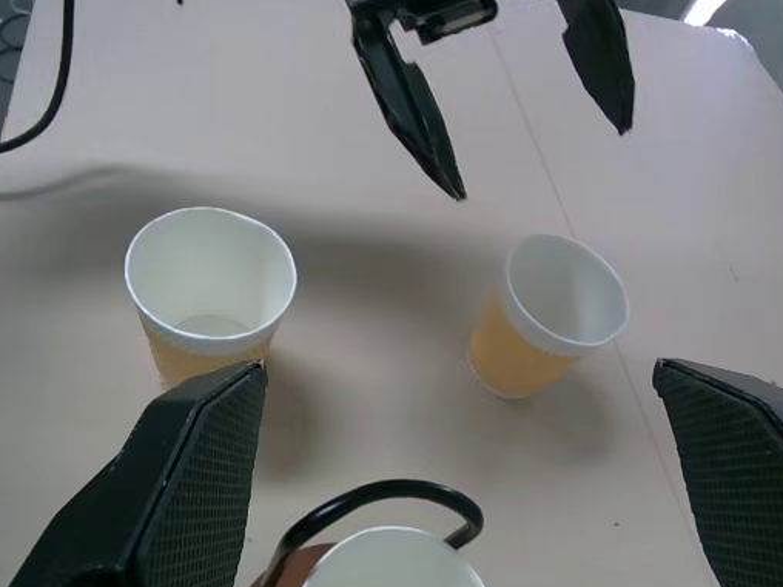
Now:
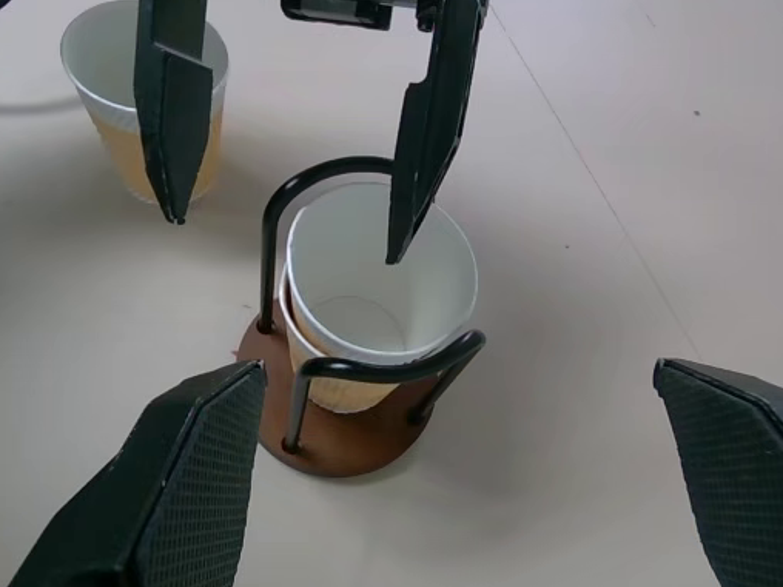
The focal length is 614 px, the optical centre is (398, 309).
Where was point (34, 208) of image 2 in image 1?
[63, 386]
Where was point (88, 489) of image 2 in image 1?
on the gripper
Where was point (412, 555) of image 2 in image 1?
out of view
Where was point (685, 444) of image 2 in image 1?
on the gripper
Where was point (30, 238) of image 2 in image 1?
[48, 419]
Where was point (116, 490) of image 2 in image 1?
on the gripper
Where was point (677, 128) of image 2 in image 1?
hidden
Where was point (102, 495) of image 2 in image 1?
on the gripper
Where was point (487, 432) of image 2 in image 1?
out of view
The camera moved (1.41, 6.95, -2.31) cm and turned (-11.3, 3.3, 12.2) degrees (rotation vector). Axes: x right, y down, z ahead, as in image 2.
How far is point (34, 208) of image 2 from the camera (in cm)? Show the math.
Match in image 1: (63, 386)
Lens distortion: small
Corrected for the turn = (63, 386) rotated by (11.3, -3.3, -12.2) degrees = (34, 340)
Parallax in y = 340 - 208 = 132 px
Pixels from centre = 340 - 309 = 31 px
Depth = (focal length * move down - pixels from centre * move ahead) / parallax = (614 * 6.95 - 31 * (-2.31)) / 132 = (4267.3 - (-71.61)) / 132 = 4338.91 / 132 = 32.9 cm
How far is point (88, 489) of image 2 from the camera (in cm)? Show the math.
Match in image 1: it moves with the camera, so can't triangulate
Depth ~ 6.6 cm
